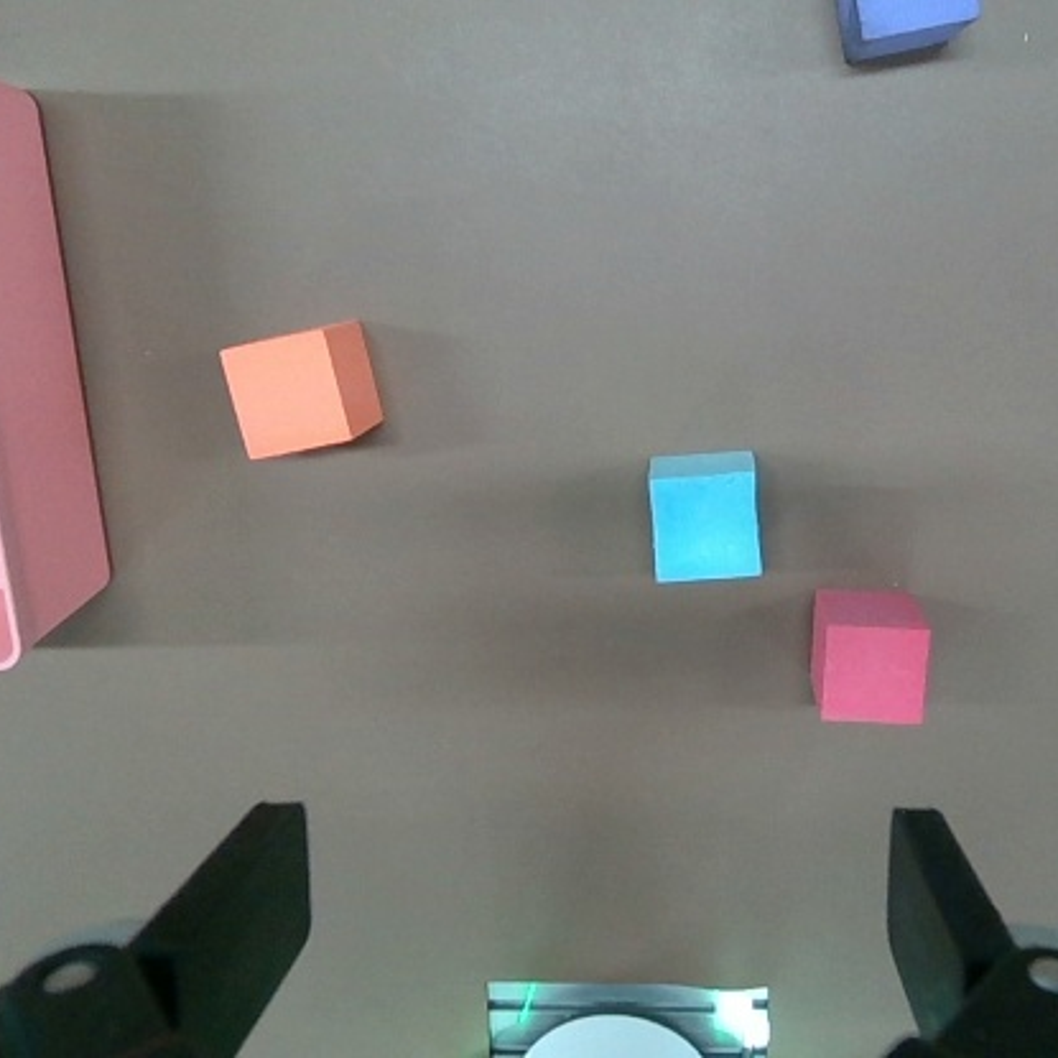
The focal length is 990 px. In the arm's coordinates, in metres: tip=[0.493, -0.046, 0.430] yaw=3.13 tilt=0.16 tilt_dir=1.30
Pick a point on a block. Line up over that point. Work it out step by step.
Block: pixel (304, 388)
Where the gripper would land: (679, 383)
Gap right in the picture ≈ -0.200 m
Gap up in the picture ≈ 0.011 m
Picture right, in the arm's axes = (cos(yaw), sin(yaw)) = (cos(3.13), sin(3.13)) = (-1.000, 0.012)
Picture up, in the arm's axes = (-sin(yaw), cos(yaw)) = (-0.012, -1.000)
Move = gap right · picture right + gap up · picture up = -0.200 · (-1.000, 0.012) + 0.011 · (-0.012, -1.000) = (0.200, -0.013) m
New position = tip + move = (0.493, -0.046) + (0.200, -0.013) = (0.693, -0.059) m
Distance to move = √(0.200² + (-0.013)²) = 0.200 m
Already lined up (within 0.02 m)? 0.200 ≥ 0.02, so no
